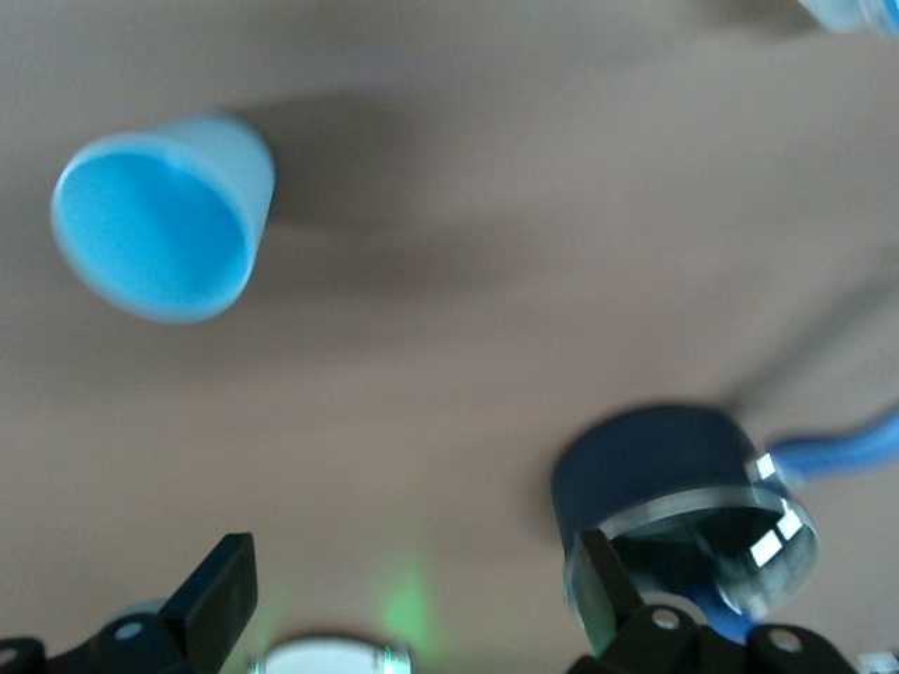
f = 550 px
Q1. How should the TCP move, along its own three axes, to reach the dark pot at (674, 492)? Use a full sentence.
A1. Go 0.149 meters to the right, 0.054 meters down and 0.162 meters forward.

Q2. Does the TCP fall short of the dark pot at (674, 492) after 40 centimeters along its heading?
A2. No.

